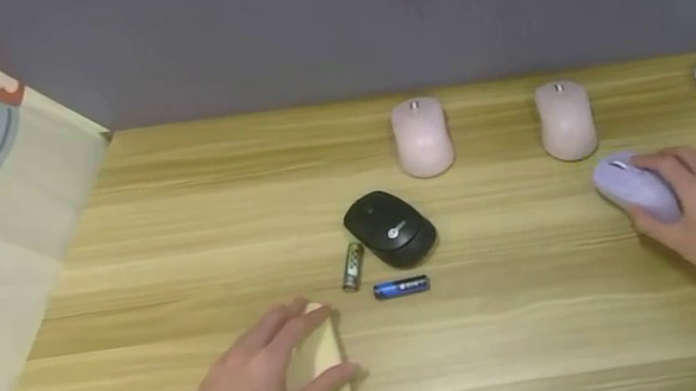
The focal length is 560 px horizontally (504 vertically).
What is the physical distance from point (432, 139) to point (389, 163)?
0.059 metres

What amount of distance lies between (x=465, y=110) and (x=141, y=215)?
0.355 metres

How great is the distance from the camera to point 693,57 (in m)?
0.569

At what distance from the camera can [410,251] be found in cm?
54.0

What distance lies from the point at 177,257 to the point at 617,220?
1.387 ft

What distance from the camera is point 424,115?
0.600 metres

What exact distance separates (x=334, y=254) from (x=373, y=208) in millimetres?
60

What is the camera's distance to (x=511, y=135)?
587 millimetres

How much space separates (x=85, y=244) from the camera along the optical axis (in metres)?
0.654

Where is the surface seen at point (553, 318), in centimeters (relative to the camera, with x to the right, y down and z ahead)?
(17.2, 11.9, 47.0)

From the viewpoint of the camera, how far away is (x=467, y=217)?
1.803ft

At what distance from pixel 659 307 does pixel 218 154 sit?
497 mm

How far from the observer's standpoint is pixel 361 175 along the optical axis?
0.619m

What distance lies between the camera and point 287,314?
0.502 meters

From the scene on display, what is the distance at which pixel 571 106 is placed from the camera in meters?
0.550

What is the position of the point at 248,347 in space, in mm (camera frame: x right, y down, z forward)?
(-68, 121, 470)

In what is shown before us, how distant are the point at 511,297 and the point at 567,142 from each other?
0.184m

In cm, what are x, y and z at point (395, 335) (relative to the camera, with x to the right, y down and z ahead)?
(4.3, 13.3, 51.4)
